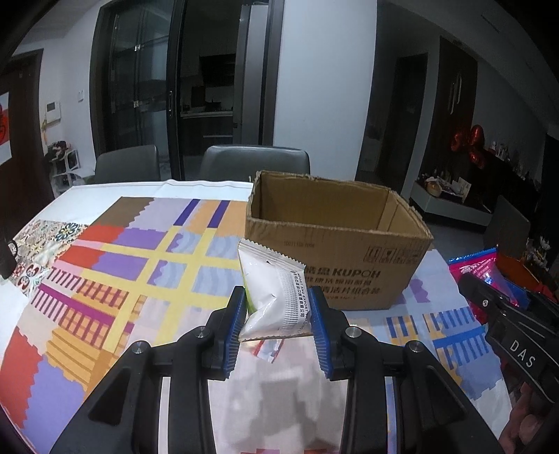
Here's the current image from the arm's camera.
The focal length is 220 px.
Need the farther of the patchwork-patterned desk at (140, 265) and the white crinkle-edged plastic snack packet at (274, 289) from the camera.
It's the patchwork-patterned desk.
